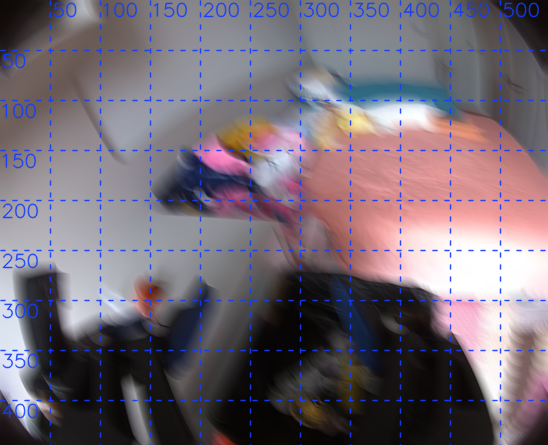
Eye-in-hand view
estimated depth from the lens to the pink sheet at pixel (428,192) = 0.68 m
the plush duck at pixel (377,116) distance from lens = 1.10 m
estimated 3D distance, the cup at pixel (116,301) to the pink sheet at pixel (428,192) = 1.08 m
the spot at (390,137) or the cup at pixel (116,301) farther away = the spot at (390,137)
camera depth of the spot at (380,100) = 1.17 m
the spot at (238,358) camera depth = 0.32 m
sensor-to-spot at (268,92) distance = 1.17 m
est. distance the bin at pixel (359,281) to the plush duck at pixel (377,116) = 1.22 m
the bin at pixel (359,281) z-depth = 0.36 m
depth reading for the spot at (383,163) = 0.88 m
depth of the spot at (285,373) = 0.43 m
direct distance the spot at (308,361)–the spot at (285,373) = 0.07 m
